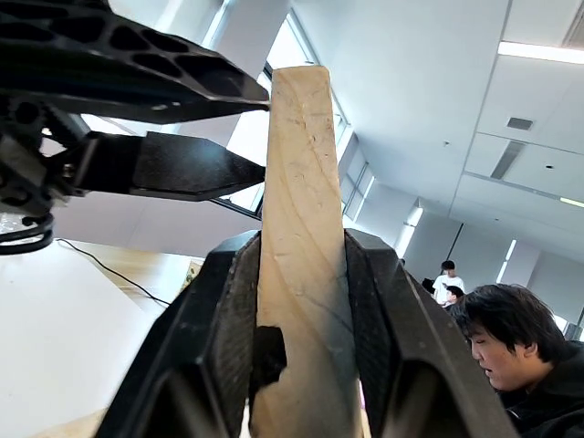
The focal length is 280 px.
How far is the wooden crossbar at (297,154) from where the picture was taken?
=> 10.2 centimetres
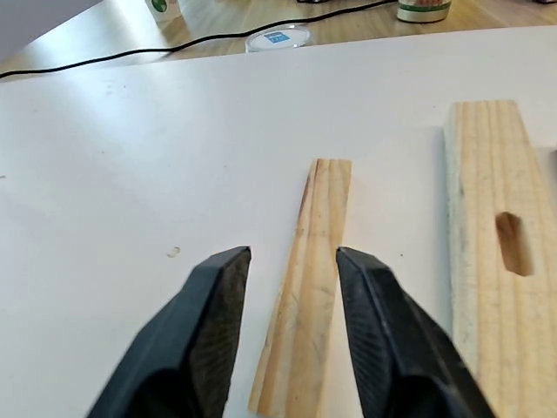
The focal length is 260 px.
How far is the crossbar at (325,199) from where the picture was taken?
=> 14.7 centimetres
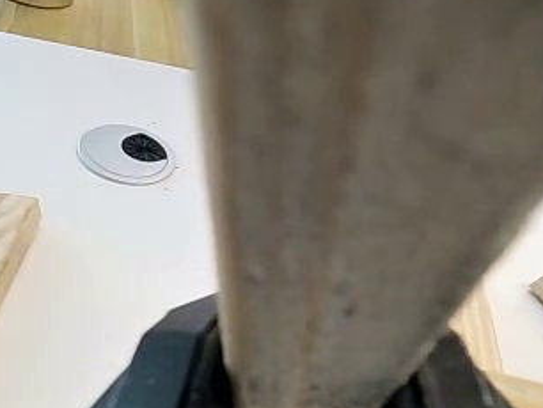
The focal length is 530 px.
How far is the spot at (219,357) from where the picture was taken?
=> 7.1 centimetres
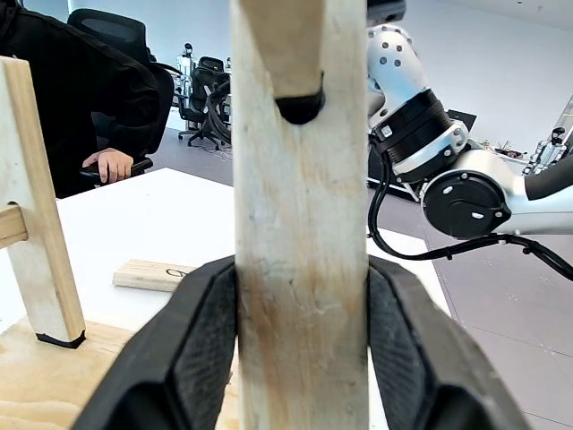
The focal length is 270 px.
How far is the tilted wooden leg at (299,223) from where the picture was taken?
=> 7.8 centimetres
